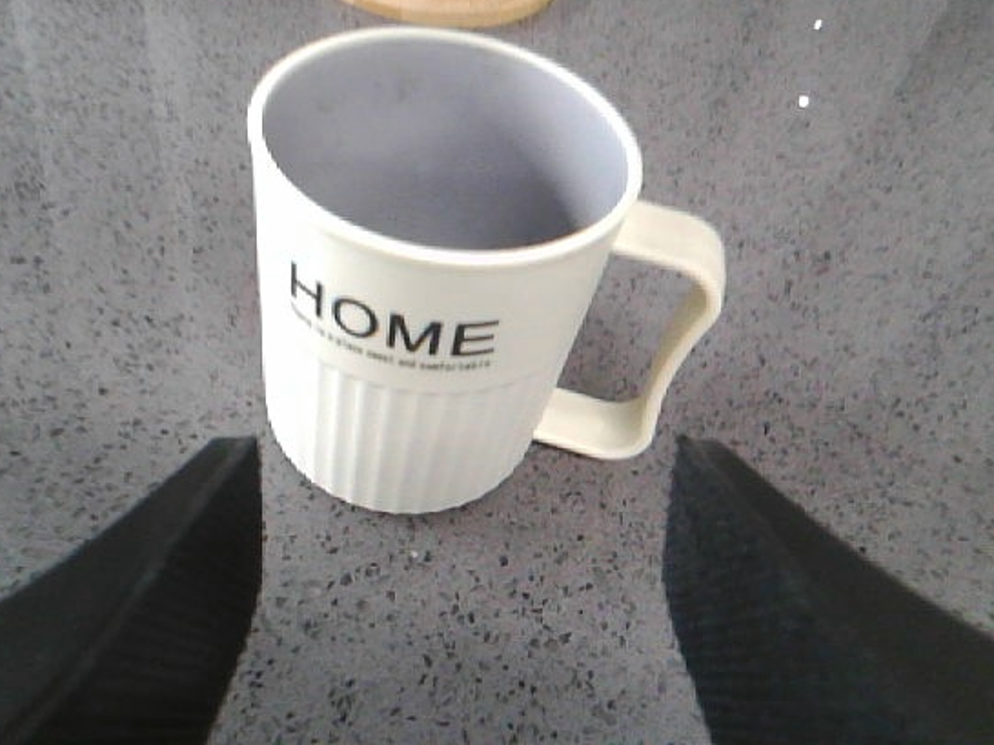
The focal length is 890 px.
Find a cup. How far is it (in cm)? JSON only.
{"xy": [436, 290], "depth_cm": 16.7}
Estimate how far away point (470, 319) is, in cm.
17.4
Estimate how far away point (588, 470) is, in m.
0.25
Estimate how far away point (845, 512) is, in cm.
25.6
